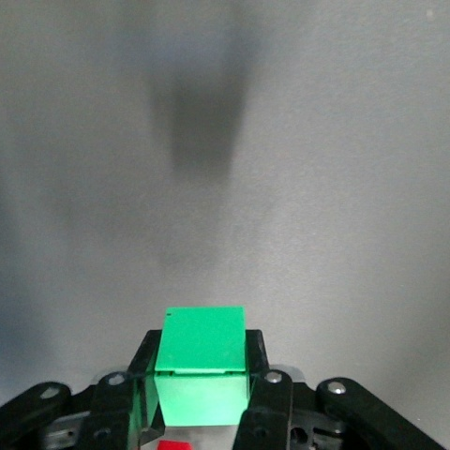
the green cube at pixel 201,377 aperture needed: 3.3 cm
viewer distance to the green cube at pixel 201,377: 12.9 cm
